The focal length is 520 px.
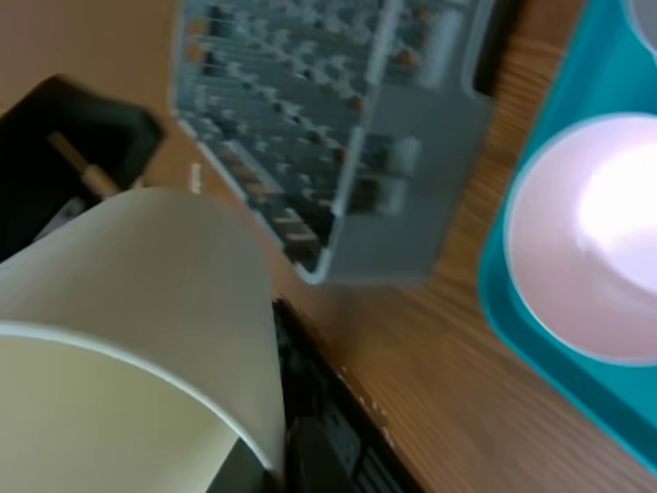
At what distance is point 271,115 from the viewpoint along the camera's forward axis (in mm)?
613

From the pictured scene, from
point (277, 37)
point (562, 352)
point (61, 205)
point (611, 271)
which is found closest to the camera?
point (61, 205)

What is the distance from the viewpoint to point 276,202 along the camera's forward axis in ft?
1.715

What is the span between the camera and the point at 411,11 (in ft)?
1.066

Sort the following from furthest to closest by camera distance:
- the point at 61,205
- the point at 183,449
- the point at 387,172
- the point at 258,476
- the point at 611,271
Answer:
the point at 387,172, the point at 611,271, the point at 61,205, the point at 183,449, the point at 258,476

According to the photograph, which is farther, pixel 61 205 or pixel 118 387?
pixel 61 205

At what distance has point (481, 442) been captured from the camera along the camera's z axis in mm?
404

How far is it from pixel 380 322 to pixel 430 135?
0.203 meters

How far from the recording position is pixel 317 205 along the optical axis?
513 millimetres

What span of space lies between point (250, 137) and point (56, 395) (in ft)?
1.793

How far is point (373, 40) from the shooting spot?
1.553 feet

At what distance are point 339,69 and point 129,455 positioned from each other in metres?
0.464

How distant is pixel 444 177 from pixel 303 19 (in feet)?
0.938

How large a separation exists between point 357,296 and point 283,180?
5.72 inches

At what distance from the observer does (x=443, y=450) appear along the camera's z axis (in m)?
0.440

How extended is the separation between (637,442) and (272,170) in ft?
1.337

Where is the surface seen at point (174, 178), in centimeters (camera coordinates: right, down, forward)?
(-32.6, -14.3, 106.6)

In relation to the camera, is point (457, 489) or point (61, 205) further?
point (457, 489)

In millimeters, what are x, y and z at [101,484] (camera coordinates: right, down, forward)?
(-51, 54, 111)

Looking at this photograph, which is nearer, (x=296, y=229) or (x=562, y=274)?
(x=562, y=274)

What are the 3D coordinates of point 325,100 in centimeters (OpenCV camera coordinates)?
(-0.4, -15.2, 54.4)

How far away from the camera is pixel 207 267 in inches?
3.87

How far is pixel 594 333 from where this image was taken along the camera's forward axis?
0.280m
